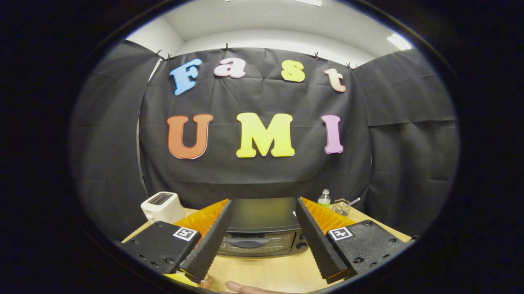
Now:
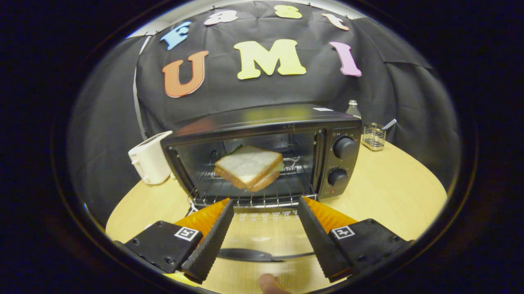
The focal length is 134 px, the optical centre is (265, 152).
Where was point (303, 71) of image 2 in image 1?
[292, 153]
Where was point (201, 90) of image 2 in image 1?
[202, 158]
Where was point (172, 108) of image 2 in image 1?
[173, 167]
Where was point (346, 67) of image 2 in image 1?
[330, 145]
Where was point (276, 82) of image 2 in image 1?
[268, 163]
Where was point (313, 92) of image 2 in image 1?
[297, 174]
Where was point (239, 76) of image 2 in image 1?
[237, 153]
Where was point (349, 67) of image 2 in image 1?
[333, 145]
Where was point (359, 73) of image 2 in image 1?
[341, 149]
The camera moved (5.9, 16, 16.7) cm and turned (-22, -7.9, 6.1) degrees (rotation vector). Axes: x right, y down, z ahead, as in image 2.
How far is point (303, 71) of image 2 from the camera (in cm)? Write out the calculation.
In image 1: (292, 153)
Lens distortion: too large to triangulate
Depth ≈ 53.8 cm
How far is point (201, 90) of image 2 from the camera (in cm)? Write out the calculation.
In image 1: (202, 158)
Lens distortion: too large to triangulate
Depth ≈ 55.1 cm
